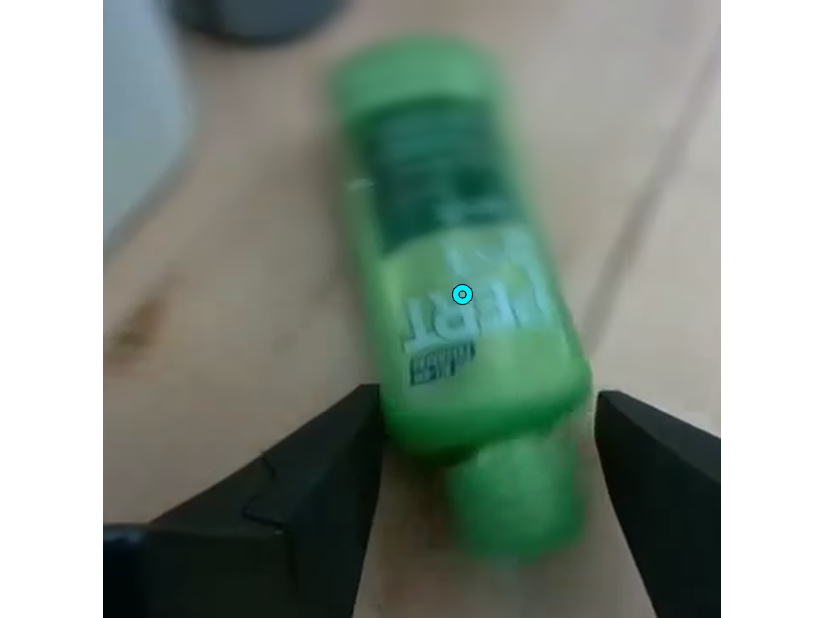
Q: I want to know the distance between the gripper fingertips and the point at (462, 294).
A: 30 millimetres.
